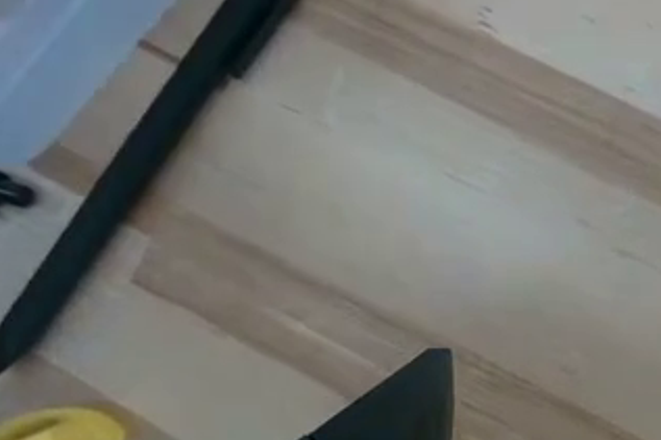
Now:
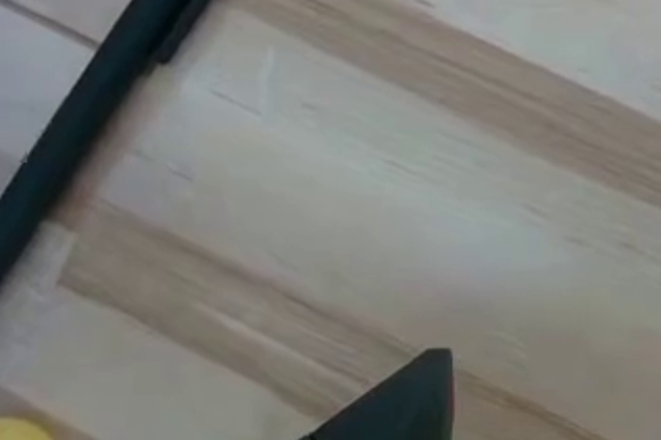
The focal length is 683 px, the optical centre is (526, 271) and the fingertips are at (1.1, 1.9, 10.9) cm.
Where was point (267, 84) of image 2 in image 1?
[335, 99]
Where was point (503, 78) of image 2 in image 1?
[557, 97]
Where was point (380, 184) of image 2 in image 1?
[438, 196]
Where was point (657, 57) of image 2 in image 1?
out of view
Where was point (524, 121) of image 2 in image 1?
[575, 139]
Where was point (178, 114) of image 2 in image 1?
[250, 126]
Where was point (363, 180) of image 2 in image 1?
[422, 191]
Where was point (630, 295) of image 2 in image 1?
out of view
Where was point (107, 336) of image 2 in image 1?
[177, 334]
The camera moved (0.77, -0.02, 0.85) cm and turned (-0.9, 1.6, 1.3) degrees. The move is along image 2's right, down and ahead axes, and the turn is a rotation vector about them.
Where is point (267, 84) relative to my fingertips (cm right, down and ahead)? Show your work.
Same point in image 1: (335, 99)
Lens distortion: small
Corrected for the turn = (335, 99) rotated by (0.9, -1.6, -1.3) degrees = (309, 91)
Parallax in x = 309 - 267 = 42 px
Pixels from centre = 309 - 526 = -217 px
Depth = (focal length * move right - pixels from centre * move ahead) / parallax = (683 * 0.77 - (-217) * 0.85) / 42 = (525.91 - (-184.45)) / 42 = 710.36 / 42 = 16.9 cm
Right of the camera = (x - centre x) * depth / focal length = (267 - 526) * 16.9 / 683 = -6.4 cm
Down from the camera = (y - centre y) * depth / focal length = (84 - 271) * 16.9 / 683 = -4.6 cm
From the fingertips = (right, down, depth) - fingertips = (-6.4, -4.6, 16.9) - (1.1, 1.9, 10.9) = (-7.5, -6.5, 6.0) cm
Would the fingertips close on that exact spot? no
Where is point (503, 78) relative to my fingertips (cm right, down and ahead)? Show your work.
Same point in image 1: (557, 97)
Lens distortion: small
Corrected for the turn = (557, 97) rotated by (0.9, -1.6, -1.3) degrees = (534, 85)
Parallax in x = 534 - 503 = 31 px
Pixels from centre = 534 - 526 = 8 px
Depth = (focal length * move right - pixels from centre * move ahead) / parallax = (683 * 0.77 - 8 * 0.85) / 31 = (525.91 - 6.8) / 31 = 519.11 / 31 = 16.7 cm
Right of the camera = (x - centre x) * depth / focal length = (503 - 526) * 16.7 / 683 = -0.6 cm
Down from the camera = (y - centre y) * depth / focal length = (78 - 271) * 16.7 / 683 = -4.7 cm
From the fingertips = (right, down, depth) - fingertips = (-0.6, -4.7, 16.7) - (1.1, 1.9, 10.9) = (-1.7, -6.6, 5.8) cm
Would the fingertips close on that exact spot? no
